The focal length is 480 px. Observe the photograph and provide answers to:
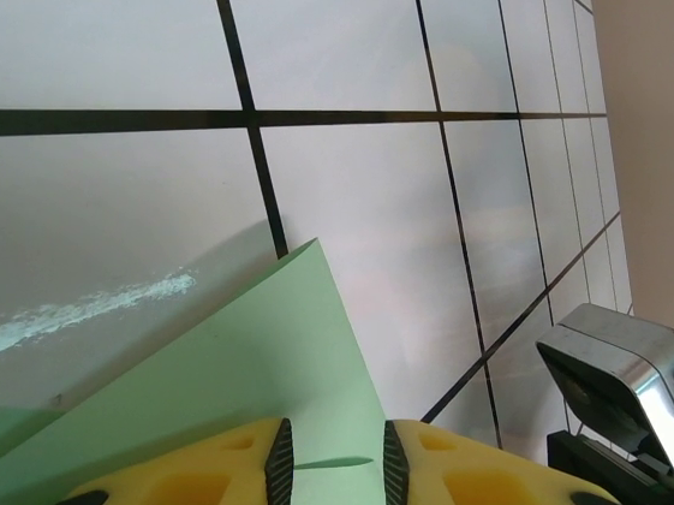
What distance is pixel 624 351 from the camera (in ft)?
0.445

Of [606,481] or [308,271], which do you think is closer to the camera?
[308,271]

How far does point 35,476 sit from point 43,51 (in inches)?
2.63

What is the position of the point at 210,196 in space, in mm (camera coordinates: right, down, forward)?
(-26, -12, 99)

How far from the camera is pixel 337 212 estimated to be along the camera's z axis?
5.18 inches

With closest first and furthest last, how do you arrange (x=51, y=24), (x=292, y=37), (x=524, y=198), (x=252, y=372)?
(x=51, y=24)
(x=252, y=372)
(x=292, y=37)
(x=524, y=198)

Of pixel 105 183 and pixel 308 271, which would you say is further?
pixel 308 271

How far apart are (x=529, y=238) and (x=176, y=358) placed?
8.63 inches

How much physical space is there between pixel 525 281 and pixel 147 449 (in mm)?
212

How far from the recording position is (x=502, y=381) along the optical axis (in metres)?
0.212

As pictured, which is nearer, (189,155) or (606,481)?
(189,155)

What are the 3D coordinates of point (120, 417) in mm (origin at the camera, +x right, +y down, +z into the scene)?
(-37, 28, 79)

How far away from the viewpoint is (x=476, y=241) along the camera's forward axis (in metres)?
0.203

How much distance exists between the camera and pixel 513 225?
24.1cm

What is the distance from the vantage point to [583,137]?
0.390 m

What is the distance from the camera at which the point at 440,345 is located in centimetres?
17.0

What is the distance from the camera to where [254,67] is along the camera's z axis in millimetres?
113

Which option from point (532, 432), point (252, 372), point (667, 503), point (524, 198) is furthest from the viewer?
point (524, 198)

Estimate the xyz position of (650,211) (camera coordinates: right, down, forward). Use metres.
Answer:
(0.360, -0.048, 0.548)

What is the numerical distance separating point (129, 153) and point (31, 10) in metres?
0.026

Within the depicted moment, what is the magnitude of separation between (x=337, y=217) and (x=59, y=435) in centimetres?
8.3

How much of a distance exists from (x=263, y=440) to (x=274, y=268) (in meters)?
0.042

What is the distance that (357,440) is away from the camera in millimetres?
126
